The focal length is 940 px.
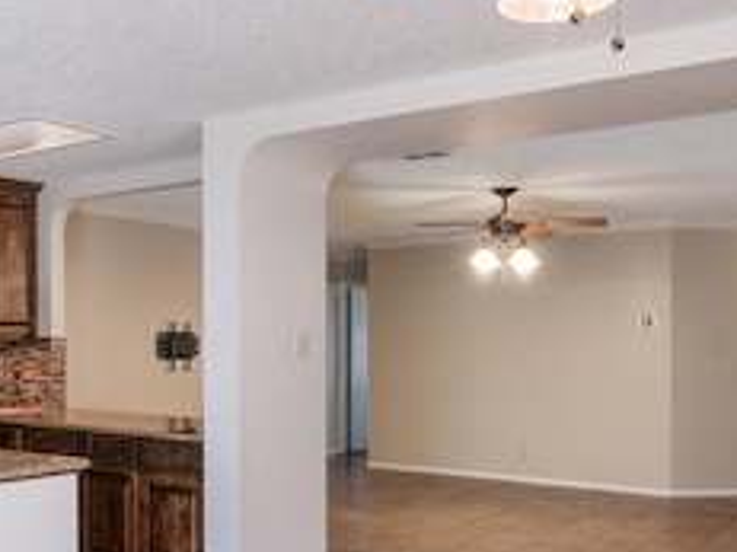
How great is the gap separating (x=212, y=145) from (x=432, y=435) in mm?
5831

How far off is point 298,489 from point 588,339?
16.2 feet

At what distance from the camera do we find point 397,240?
31.4 ft

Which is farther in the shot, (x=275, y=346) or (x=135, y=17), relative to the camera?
(x=275, y=346)

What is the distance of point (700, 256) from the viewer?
353 inches

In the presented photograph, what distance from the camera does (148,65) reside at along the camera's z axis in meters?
3.63

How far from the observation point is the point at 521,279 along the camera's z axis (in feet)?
30.9

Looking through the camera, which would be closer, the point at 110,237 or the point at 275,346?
the point at 275,346

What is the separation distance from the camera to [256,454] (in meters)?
4.46

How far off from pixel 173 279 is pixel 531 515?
3.50 m

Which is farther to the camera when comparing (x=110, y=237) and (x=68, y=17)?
(x=110, y=237)

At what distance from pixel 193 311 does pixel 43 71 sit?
15.7 ft

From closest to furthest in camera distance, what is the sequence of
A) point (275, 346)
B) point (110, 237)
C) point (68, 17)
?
point (68, 17) → point (275, 346) → point (110, 237)

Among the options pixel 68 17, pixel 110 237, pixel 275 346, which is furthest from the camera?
pixel 110 237

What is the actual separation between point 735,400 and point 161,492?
597 cm

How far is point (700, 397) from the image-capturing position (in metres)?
8.83

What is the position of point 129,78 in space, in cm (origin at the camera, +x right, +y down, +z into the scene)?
(-99, -81, 378)

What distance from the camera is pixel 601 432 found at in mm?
9003

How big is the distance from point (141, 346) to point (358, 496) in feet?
7.66

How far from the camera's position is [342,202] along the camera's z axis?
710 cm

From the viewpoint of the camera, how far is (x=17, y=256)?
19.3 feet

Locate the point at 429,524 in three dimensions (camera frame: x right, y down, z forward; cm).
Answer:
(41, 185, 701)

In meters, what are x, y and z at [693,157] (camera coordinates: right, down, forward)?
(1.78, -0.65, 5.85)
